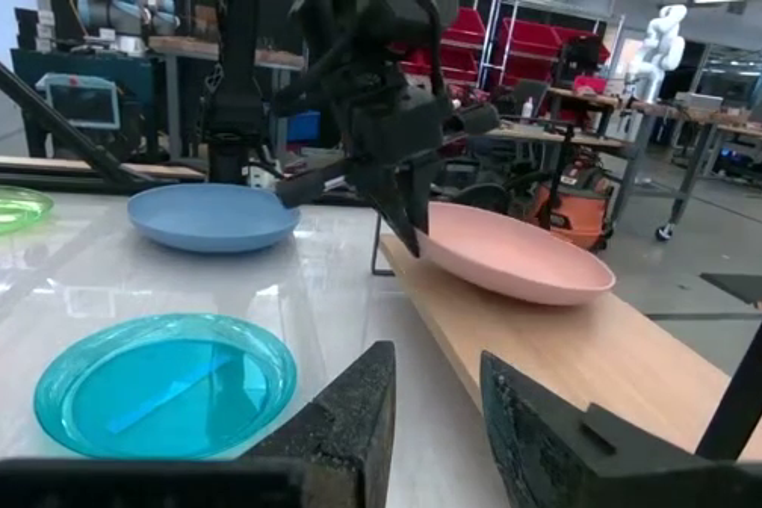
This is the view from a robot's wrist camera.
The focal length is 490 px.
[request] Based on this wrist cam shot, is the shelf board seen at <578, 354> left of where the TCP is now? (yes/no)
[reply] No
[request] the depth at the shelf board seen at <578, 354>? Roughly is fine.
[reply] 348 mm
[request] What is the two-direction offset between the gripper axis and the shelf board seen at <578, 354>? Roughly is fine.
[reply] 127 mm right, 119 mm down
